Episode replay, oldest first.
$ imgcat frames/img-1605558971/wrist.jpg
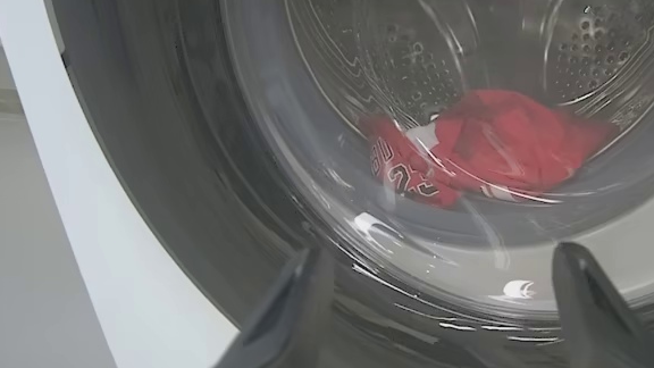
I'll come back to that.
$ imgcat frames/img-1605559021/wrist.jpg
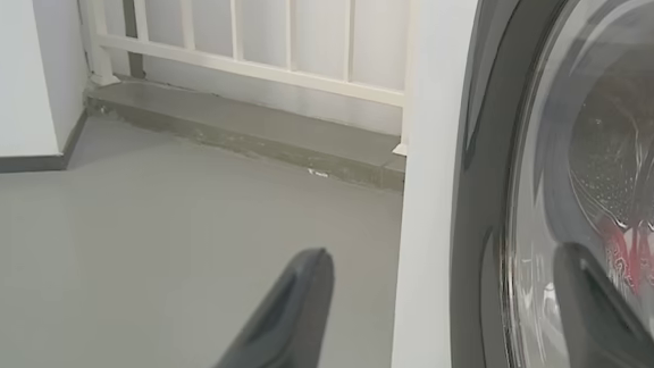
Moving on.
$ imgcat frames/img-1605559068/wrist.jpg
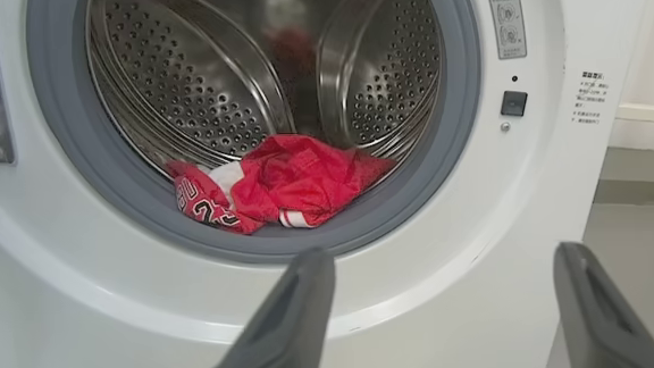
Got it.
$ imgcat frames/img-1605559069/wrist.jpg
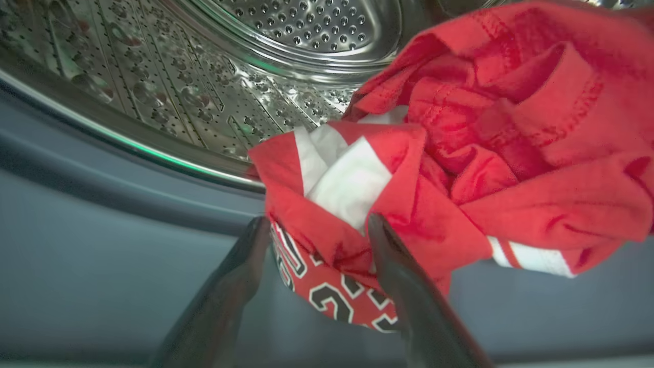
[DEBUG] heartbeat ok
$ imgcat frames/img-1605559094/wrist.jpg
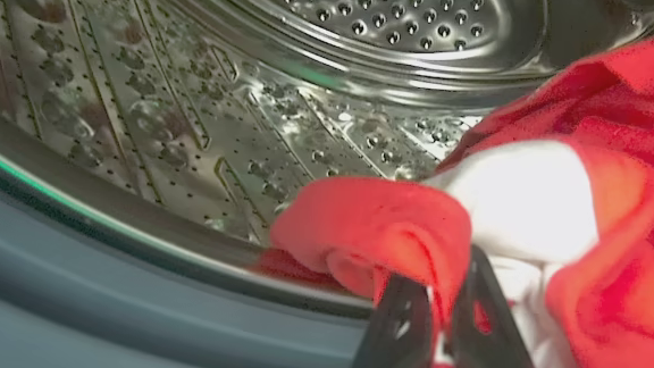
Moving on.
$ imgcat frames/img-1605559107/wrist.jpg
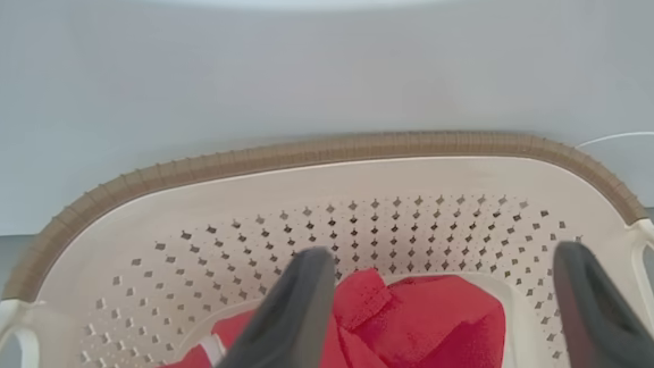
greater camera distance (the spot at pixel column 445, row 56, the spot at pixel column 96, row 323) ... The spot at pixel column 96, row 323.
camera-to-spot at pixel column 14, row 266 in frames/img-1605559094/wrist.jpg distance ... 155 millimeters.
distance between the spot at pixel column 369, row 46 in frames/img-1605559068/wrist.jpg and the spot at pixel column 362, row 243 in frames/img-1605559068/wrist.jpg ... 373 millimeters.
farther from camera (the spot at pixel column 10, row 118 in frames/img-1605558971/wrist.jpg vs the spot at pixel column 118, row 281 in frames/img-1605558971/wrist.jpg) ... The spot at pixel column 10, row 118 in frames/img-1605558971/wrist.jpg.
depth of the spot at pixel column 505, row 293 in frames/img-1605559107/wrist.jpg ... 378 millimeters.
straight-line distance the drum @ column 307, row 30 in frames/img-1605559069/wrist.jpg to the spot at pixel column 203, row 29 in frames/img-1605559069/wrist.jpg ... 132 millimeters.
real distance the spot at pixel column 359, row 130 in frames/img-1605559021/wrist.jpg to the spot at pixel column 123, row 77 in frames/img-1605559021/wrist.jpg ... 897 millimeters.
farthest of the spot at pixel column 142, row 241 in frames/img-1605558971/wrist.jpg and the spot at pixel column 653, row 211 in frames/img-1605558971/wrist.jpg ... The spot at pixel column 142, row 241 in frames/img-1605558971/wrist.jpg.
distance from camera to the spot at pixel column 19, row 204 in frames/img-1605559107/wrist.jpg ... 363 millimeters.
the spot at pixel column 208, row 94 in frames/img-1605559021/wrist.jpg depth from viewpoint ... 1987 millimeters.
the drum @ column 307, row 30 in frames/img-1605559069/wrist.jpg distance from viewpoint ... 330 millimeters.
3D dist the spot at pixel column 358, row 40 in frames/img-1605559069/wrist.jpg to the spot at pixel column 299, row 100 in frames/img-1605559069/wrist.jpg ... 115 millimeters.
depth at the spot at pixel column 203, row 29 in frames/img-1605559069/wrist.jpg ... 310 millimeters.
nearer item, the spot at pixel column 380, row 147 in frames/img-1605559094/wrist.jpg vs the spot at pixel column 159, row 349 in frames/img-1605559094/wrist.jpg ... The spot at pixel column 159, row 349 in frames/img-1605559094/wrist.jpg.
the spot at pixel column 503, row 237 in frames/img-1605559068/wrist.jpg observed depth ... 505 millimeters.
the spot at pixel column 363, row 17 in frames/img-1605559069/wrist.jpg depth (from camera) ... 313 millimeters.
